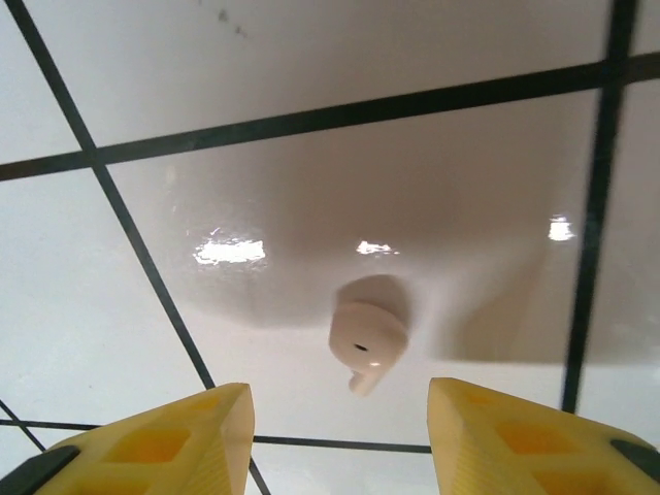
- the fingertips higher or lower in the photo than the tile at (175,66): lower
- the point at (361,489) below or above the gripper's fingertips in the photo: below
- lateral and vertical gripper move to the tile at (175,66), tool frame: 3.0 cm left, then 7.0 cm up
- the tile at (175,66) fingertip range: 7.7 cm
